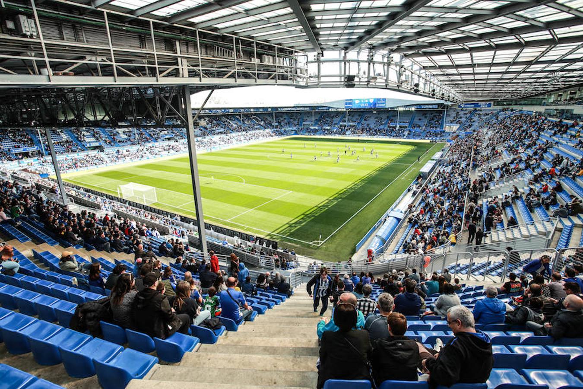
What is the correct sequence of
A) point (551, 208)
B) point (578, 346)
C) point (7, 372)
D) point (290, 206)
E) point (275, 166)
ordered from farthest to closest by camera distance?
1. point (275, 166)
2. point (290, 206)
3. point (551, 208)
4. point (578, 346)
5. point (7, 372)

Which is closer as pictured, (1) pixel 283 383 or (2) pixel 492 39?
(1) pixel 283 383

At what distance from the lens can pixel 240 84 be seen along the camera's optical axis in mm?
11172

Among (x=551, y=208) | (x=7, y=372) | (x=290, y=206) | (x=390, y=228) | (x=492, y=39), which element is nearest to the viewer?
(x=7, y=372)

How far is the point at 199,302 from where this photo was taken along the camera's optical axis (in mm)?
5273

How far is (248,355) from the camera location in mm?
4000

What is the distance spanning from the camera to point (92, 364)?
3.30 meters

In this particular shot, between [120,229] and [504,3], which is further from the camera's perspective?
[120,229]

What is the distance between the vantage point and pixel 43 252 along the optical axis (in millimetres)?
8805

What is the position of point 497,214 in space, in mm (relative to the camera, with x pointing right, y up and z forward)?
(10665, -1039, 15625)

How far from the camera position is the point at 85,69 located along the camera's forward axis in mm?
10352

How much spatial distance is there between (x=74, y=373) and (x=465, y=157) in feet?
130

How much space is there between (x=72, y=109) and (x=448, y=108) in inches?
3054

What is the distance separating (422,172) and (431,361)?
3140 centimetres

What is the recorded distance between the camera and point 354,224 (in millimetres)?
21438

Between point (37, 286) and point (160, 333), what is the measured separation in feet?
12.5

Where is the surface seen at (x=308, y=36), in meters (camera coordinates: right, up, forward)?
(0.53, 4.84, 9.23)

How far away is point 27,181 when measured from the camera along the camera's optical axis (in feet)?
95.0

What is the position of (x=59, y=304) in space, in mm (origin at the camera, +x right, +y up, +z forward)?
(-3709, -1749, 4828)

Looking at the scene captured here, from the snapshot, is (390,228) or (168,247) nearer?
(168,247)

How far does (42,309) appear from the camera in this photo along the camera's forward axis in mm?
4758

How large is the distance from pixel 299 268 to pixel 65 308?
11.3 meters

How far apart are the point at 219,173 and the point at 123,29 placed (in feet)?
94.7
